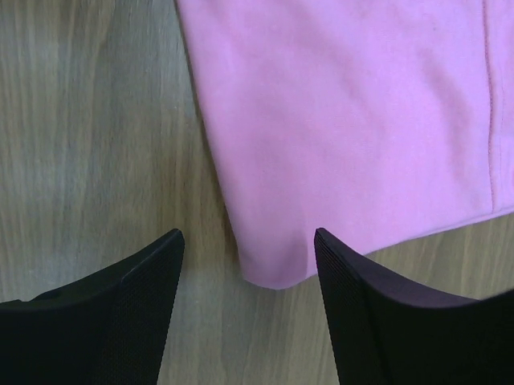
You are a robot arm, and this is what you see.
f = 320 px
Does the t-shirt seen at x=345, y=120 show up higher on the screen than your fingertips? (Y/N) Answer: Y
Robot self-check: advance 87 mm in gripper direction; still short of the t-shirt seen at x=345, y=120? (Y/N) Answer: N
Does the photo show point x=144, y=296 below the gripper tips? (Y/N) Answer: Y
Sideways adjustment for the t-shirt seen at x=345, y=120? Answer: right: 56 mm
